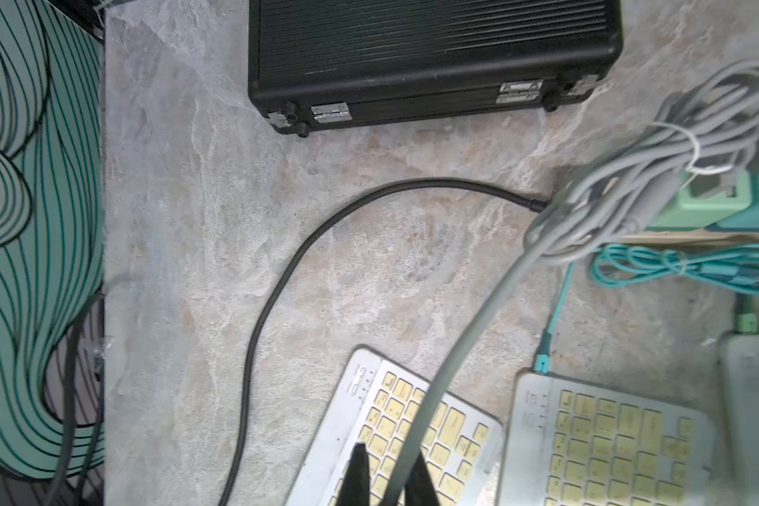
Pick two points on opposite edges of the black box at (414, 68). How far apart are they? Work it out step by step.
Physical span ≈ 29.2 cm
Endpoints: (248, 68), (609, 68)
Span in the image = 609 − 248 = 361 px
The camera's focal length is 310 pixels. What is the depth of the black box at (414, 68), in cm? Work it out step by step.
Depth = focal length × physical span ÷ span in the image = 310 × 29.2 ÷ 361 = 25.1 cm
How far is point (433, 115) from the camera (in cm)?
29.0
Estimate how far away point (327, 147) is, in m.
0.32
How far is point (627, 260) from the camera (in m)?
0.26
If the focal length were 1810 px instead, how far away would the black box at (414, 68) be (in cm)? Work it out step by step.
Depth = focal length × physical span ÷ span in the image = 1810 × 29.2 ÷ 361 = 146.4 cm
